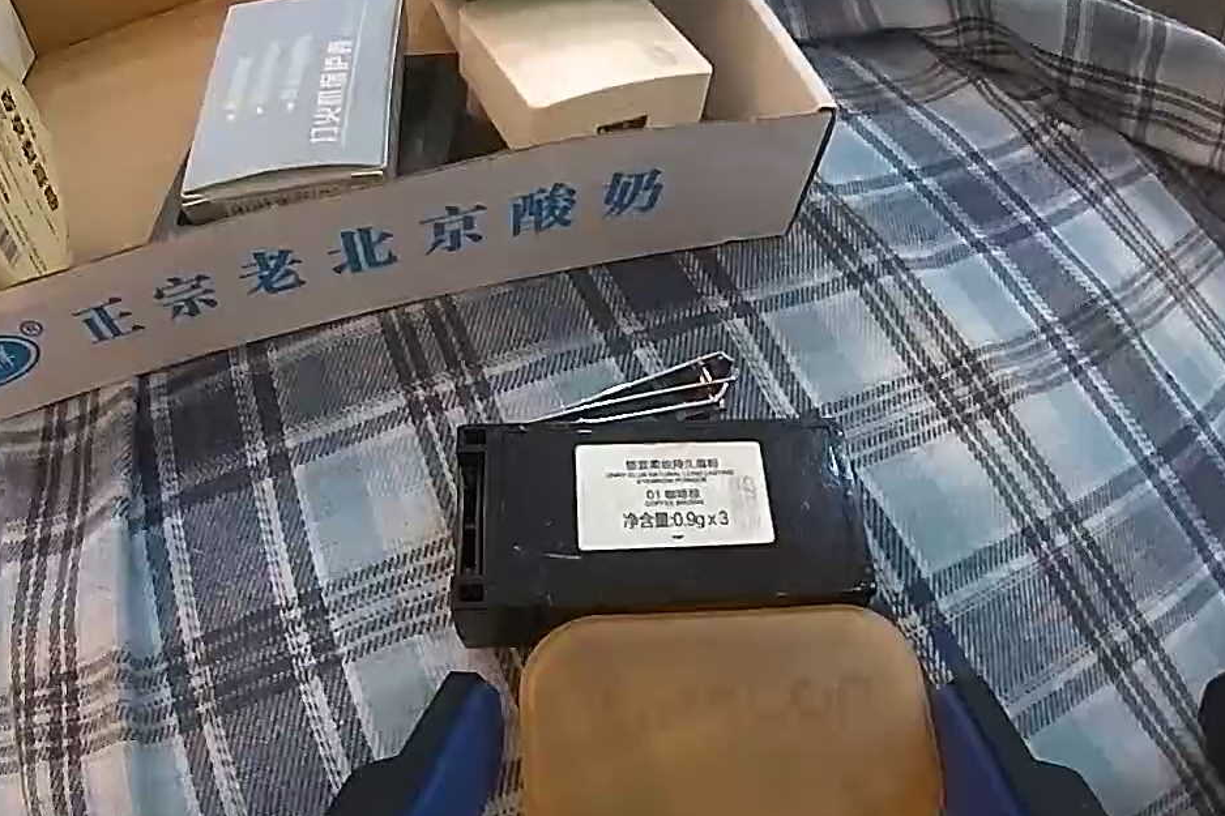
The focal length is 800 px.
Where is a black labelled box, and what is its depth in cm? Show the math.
Position in the image: (664, 518)
Edge pixels: (458, 537), (860, 521)
Span in pixels = √((860 − 458)² + (537 − 521)²) = 402 px
Actual span ≈ 6.5 cm
Depth = focal length × actual span ÷ span in pixels = 800 × 6.5 ÷ 402 = 12.9 cm
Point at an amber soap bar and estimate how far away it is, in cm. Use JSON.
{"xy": [728, 748], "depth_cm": 10.8}
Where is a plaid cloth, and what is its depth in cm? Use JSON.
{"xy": [1109, 409], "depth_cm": 17.8}
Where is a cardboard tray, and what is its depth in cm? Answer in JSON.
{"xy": [405, 250], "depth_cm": 14.4}
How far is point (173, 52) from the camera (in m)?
0.19
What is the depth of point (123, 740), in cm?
10.6
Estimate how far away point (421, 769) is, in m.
0.09
